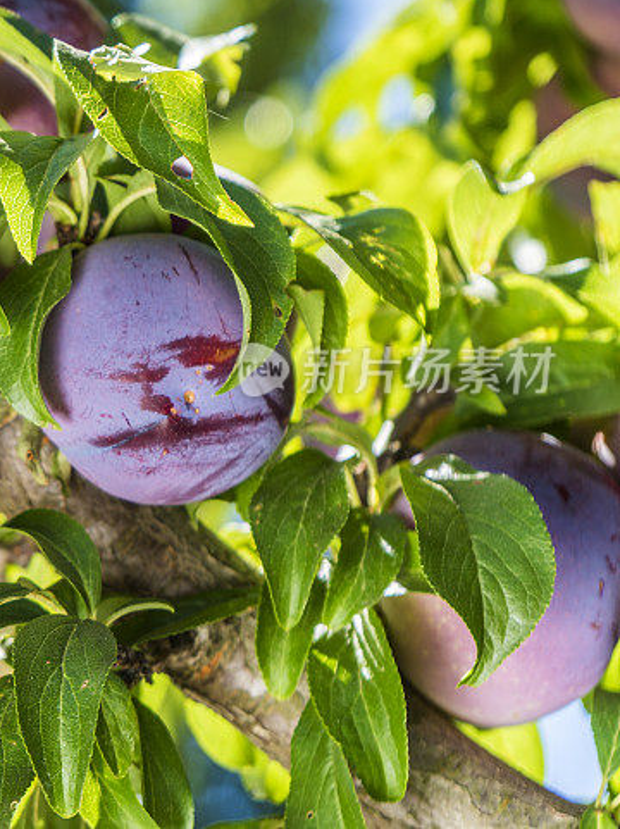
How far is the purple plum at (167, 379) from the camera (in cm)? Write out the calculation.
Endpoints: (166, 234), (166, 506)
Real span ≈ 5.0 cm
Span in pixels = 506 − 234 = 272 px
Focal length ≈ 7530 px
Depth = focal length × real span / span in pixels = 7530 × 5.0 / 272 = 138.4 cm
